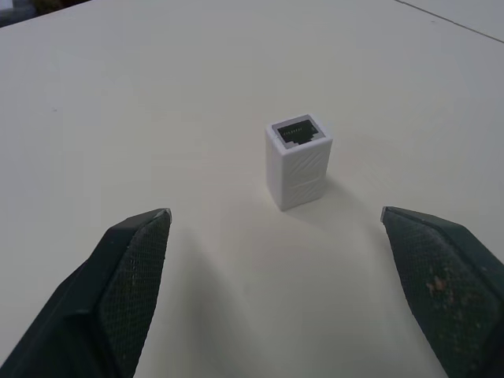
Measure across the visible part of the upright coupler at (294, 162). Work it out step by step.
Actual size ≈ 2.2 cm
Endpoints: (266, 162), (327, 162)
Size in the image = 327 − 266 = 61 px
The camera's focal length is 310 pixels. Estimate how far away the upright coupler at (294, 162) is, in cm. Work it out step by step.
Depth = focal length × actual size / size in the image = 310 × 2.2 / 61 = 11.2 cm
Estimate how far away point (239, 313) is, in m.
0.099
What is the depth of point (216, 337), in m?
0.094
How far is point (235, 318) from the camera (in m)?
0.098
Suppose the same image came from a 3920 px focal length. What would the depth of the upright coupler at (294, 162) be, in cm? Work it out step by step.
Depth = focal length × actual size / size in the image = 3920 × 2.2 / 61 = 141.4 cm
